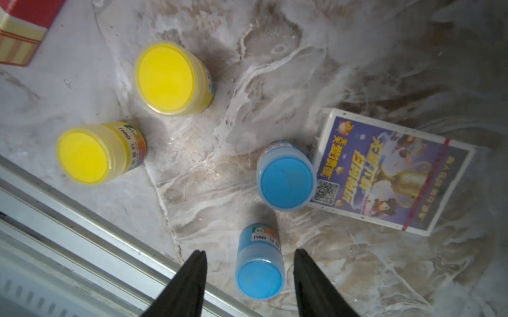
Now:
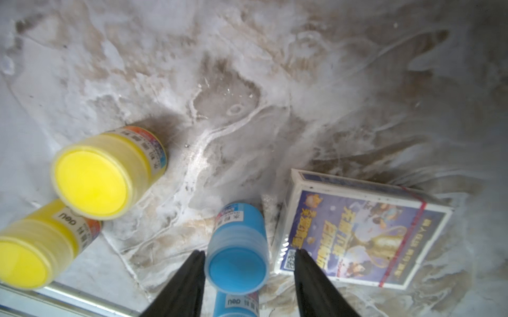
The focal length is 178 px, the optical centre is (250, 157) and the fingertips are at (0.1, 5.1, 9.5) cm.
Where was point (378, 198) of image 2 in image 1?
[405, 129]
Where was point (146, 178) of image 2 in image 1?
[203, 92]
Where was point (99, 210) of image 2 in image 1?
[165, 106]
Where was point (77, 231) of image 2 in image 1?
[131, 145]
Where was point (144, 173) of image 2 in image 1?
[203, 86]
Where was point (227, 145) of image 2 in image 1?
[267, 82]
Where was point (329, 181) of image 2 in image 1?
[359, 115]
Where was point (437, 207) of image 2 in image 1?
[460, 144]
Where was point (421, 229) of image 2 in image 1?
[445, 167]
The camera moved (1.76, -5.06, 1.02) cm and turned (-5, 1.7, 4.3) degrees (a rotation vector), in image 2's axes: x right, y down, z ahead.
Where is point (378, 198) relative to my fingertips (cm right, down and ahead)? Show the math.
Match in image 1: (405, 129)
Lens distortion: small
Without the rotation = (405, 129) rotated by (5, -1.7, -4.3) degrees = (396, 102)
Shift in y = 102 − 198 = -96 px
Pixels from centre = 102 − 157 = -55 px
Depth = (focal length × move down − pixels from centre × move ahead) / shift = (178 × (-5.06) − (-55) × 1.02) / (-96) = (-900.68 − (-56.1)) / (-96) = -844.58 / (-96) = 8.8 cm
Right of the camera = (x − centre x) × depth / focal length = (378 − 250) × 8.8 / 178 = 6.3 cm
Down from the camera = (y − centre y) × depth / focal length = (198 − 157) × 8.8 / 178 = 2.0 cm
From the fingertips = (right, down, depth) − fingertips = (6.3, 2.0, 8.8) − (0.1, 5.1, 9.5) = (6.2, -3.1, -0.7) cm
If I closed now, would that point be between the fingertips? no
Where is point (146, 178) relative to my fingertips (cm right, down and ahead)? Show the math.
Match in image 1: (203, 92)
Lens distortion: small
Without the rotation = (203, 92) rotated by (5, -1.7, -4.3) degrees = (190, 77)
Shift in y = 77 − 178 = -101 px
Pixels from centre = 77 − 157 = -80 px
Depth = (focal length × move down − pixels from centre × move ahead) / shift = (178 × (-5.06) − (-80) × 1.02) / (-101) = (-900.68 − (-81.6)) / (-101) = -819.08 / (-101) = 8.1 cm
Right of the camera = (x − centre x) × depth / focal length = (146 − 250) × 8.1 / 178 = -4.7 cm
Down from the camera = (y − centre y) × depth / focal length = (178 − 157) × 8.1 / 178 = 1.0 cm
From the fingertips = (right, down, depth) − fingertips = (-4.7, 1.0, 8.1) − (0.1, 5.1, 9.5) = (-4.8, -4.1, -1.4) cm
If I closed now, would that point be between the fingertips? no
